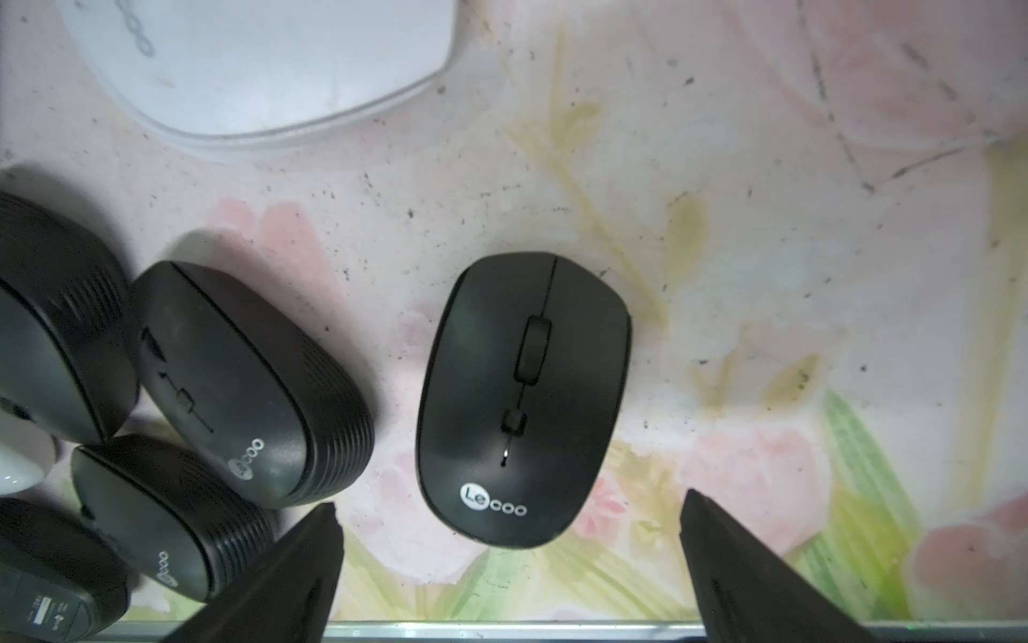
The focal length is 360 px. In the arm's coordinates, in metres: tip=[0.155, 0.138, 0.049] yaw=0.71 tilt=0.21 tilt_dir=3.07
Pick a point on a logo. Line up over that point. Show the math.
Logo: at (476, 499)
Where the gripper would land: (518, 476)
Error right in the picture: about -0.013 m
Error up in the picture: about -0.010 m
Picture right, in the arm's axes = (cos(yaw), sin(yaw)) = (cos(0.71), sin(0.71)) = (0.758, 0.652)
Picture up, in the arm's axes = (-sin(yaw), cos(yaw)) = (-0.652, 0.758)
Move = error right * picture right + error up * picture up = -0.013 * (0.758, 0.652) + (-0.010) * (-0.652, 0.758) = (-0.003, -0.016) m
New position = tip + move = (0.155, 0.138) + (-0.003, -0.016) = (0.152, 0.122) m
Distance to move = sqrt((-0.003)^2 + (-0.016)^2) = 0.016 m
Lined up to begin with (within 0.02 m)? 0.016 < 0.02, so yes
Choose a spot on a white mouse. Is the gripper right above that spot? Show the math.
White mouse: at (237, 76)
Where the gripper would land: (518, 476)
Error right in the picture: about -0.064 m
Error up in the picture: about 0.099 m
Picture right, in the arm's axes = (cos(yaw), sin(yaw)) = (cos(0.71), sin(0.71)) = (0.758, 0.652)
Picture up, in the arm's axes = (-sin(yaw), cos(yaw)) = (-0.652, 0.758)
Move = error right * picture right + error up * picture up = -0.064 * (0.758, 0.652) + 0.099 * (-0.652, 0.758) = (-0.113, 0.033) m
New position = tip + move = (0.155, 0.138) + (-0.113, 0.033) = (0.042, 0.171) m
Distance to move = sqrt((-0.113)^2 + 0.033^2) = 0.118 m
Lined up (within 0.02 m)? 0.118 >= 0.02, so no
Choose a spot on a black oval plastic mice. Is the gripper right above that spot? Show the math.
Black oval plastic mice: at (533, 338)
Where the gripper would land: (518, 476)
Error right in the picture: about 0.003 m
Error up in the picture: about 0.040 m
Picture right, in the arm's axes = (cos(yaw), sin(yaw)) = (cos(0.71), sin(0.71)) = (0.758, 0.652)
Picture up, in the arm's axes = (-sin(yaw), cos(yaw)) = (-0.652, 0.758)
Move = error right * picture right + error up * picture up = 0.003 * (0.758, 0.652) + 0.040 * (-0.652, 0.758) = (-0.024, 0.032) m
New position = tip + move = (0.155, 0.138) + (-0.024, 0.032) = (0.131, 0.170) m
Distance to move = sqrt((-0.024)^2 + 0.032^2) = 0.040 m
Lined up (within 0.02 m)? 0.040 >= 0.02, so no
